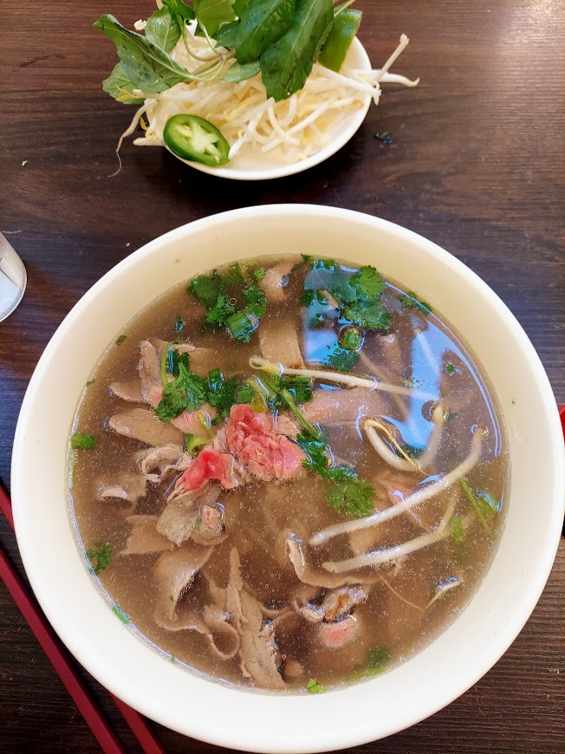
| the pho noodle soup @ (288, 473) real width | 18.3 centimetres. |
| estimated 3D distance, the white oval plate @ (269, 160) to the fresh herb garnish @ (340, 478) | 16.7 centimetres. |
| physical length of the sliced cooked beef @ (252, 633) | 5.7 centimetres. |
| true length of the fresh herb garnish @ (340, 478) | 4.5 centimetres. |
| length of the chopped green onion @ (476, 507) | 2.7 centimetres. |
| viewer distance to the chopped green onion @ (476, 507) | 28.3 centimetres. |
